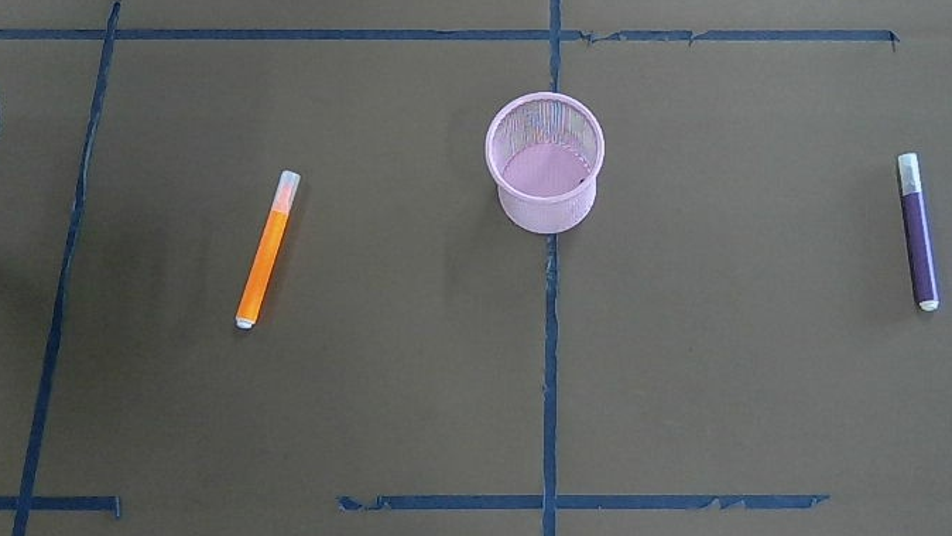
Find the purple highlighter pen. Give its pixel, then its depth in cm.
(920, 246), 82.4 cm
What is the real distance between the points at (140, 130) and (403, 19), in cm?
24.7
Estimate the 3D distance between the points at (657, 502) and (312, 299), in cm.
32.1
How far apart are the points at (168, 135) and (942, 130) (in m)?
0.676
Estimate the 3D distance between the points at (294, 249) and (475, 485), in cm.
24.5
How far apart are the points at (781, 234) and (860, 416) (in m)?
0.158
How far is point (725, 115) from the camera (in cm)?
87.2
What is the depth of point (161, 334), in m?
0.796
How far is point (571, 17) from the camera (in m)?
0.903
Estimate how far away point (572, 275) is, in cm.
82.2
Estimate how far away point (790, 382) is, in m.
0.791
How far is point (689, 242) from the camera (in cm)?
82.8
